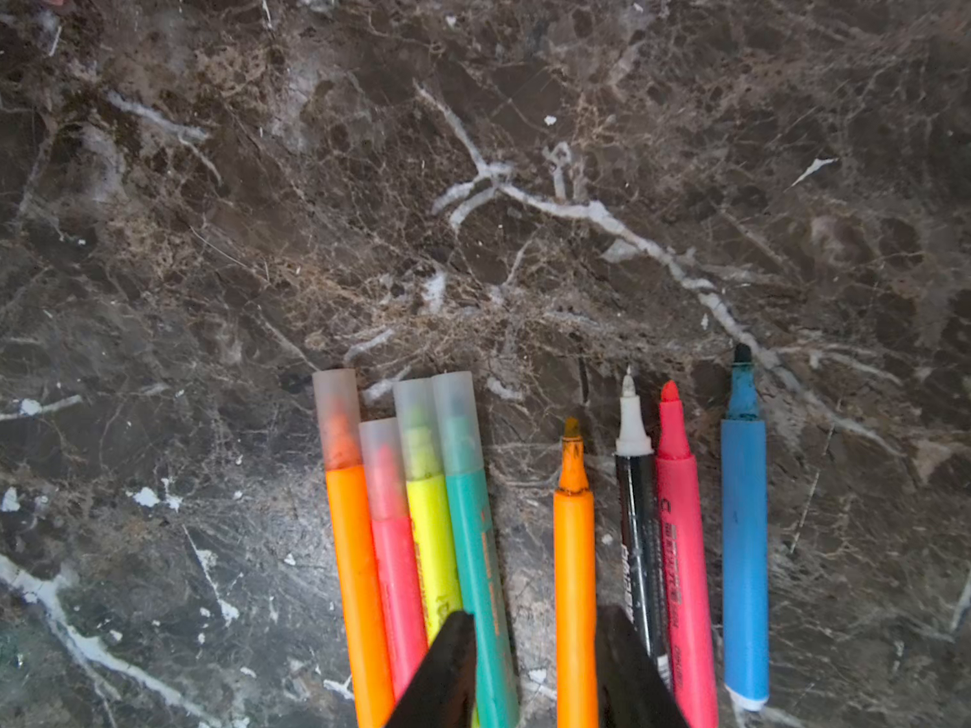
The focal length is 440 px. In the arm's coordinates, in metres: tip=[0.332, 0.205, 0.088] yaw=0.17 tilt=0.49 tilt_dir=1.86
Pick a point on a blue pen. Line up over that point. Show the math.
Blue pen: pixel (745, 545)
Going straight down, the gripper lands at: (549, 526)
Gap right in the picture ~ 0.070 m
Gap up in the picture ~ -0.001 m
Picture right, in the arm's axes = (cos(yaw), sin(yaw)) = (cos(0.17), sin(0.17)) = (0.986, 0.169)
Picture up, in the arm's axes = (-sin(yaw), cos(yaw)) = (-0.169, 0.986)
Move = gap right * picture right + gap up * picture up = 0.070 * (0.986, 0.169) + (-0.001) * (-0.169, 0.986) = (0.069, 0.011) m
Goal = tip + move = (0.332, 0.205) + (0.069, 0.011) = (0.401, 0.216) m
Distance to move = sqrt(0.069**2 + 0.011**2) = 0.070 m
Lined up to begin with (within 0.02 m)? 0.070 >= 0.02, so no
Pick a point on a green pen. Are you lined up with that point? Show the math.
Green pen: pixel (452, 386)
Going straight down, the gripper lands at: (549, 526)
Gap right in the picture ~ -0.037 m
Gap up in the picture ~ 0.052 m
Picture right, in the arm's axes = (cos(yaw), sin(yaw)) = (cos(0.17), sin(0.17)) = (0.986, 0.169)
Picture up, in the arm's axes = (-sin(yaw), cos(yaw)) = (-0.169, 0.986)
Move = gap right * picture right + gap up * picture up = -0.037 * (0.986, 0.169) + 0.052 * (-0.169, 0.986) = (-0.045, 0.045) m
Goal = tip + move = (0.332, 0.205) + (-0.045, 0.045) = (0.287, 0.250) m
Distance to move = sqrt((-0.045)**2 + 0.045**2) = 0.064 m
Lined up (within 0.02 m)? 0.064 >= 0.02, so no
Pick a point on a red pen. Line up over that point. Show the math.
Red pen: pixel (693, 677)
Going straight down, the gripper lands at: (549, 526)
Gap right in the picture ~ 0.052 m
Gap up in the picture ~ -0.045 m
Picture right, in the arm's axes = (cos(yaw), sin(yaw)) = (cos(0.17), sin(0.17)) = (0.986, 0.169)
Picture up, in the arm's axes = (-sin(yaw), cos(yaw)) = (-0.169, 0.986)
Move = gap right * picture right + gap up * picture up = 0.052 * (0.986, 0.169) + (-0.045) * (-0.169, 0.986) = (0.059, -0.036) m
Goal = tip + move = (0.332, 0.205) + (0.059, -0.036) = (0.391, 0.169) m
Distance to move = sqrt(0.059**2 + (-0.036)**2) = 0.069 m
Lined up to begin with (within 0.02 m)? 0.069 >= 0.02, so no
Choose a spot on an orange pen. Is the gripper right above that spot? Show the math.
Orange pen: pixel (336, 394)
Going straight down, the gripper lands at: (549, 526)
Gap right in the picture ~ -0.082 m
Gap up in the picture ~ 0.049 m
Picture right, in the arm's axes = (cos(yaw), sin(yaw)) = (cos(0.17), sin(0.17)) = (0.986, 0.169)
Picture up, in the arm's axes = (-sin(yaw), cos(yaw)) = (-0.169, 0.986)
Move = gap right * picture right + gap up * picture up = -0.082 * (0.986, 0.169) + 0.049 * (-0.169, 0.986) = (-0.089, 0.034) m
Goal = tip + move = (0.332, 0.205) + (-0.089, 0.034) = (0.243, 0.239) m
Distance to move = sqrt((-0.089)**2 + 0.034**2) = 0.095 m
Lined up (within 0.02 m)? 0.095 >= 0.02, so no
